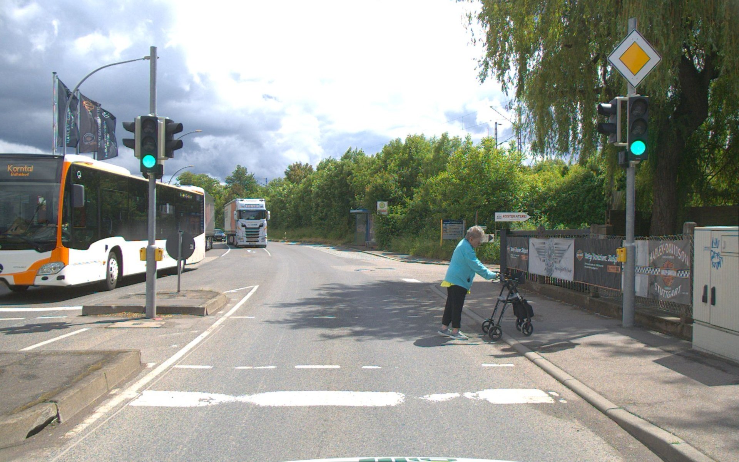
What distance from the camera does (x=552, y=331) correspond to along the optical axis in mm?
8749

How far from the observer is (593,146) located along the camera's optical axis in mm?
19036

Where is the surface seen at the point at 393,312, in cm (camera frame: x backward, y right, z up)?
(-1126, 33, -147)

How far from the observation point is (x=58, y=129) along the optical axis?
28.1m

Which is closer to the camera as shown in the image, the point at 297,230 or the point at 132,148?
the point at 132,148

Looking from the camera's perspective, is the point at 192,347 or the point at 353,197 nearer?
the point at 192,347

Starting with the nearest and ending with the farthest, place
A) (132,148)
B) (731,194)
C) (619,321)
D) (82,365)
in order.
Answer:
(82,365), (619,321), (132,148), (731,194)

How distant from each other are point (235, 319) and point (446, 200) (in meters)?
32.2

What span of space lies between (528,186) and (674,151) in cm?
1582

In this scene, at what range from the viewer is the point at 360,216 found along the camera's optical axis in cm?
5247

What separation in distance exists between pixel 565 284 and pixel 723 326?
6.96 metres

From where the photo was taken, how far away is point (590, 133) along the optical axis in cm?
1881

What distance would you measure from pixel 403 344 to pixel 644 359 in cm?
294

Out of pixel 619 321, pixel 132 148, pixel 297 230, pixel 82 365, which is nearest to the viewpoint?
pixel 82 365

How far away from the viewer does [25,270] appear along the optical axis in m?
12.6

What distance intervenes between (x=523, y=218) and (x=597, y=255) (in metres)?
22.8

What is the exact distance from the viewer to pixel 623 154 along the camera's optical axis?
19.7 m

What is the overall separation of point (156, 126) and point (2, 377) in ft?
17.3

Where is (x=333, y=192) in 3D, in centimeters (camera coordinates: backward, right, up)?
(-6279, -420, 336)

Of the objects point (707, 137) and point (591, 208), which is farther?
point (591, 208)

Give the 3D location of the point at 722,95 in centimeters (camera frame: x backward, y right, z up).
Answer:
(-1983, 1108, 400)

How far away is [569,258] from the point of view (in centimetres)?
1244

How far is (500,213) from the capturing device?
33608 mm
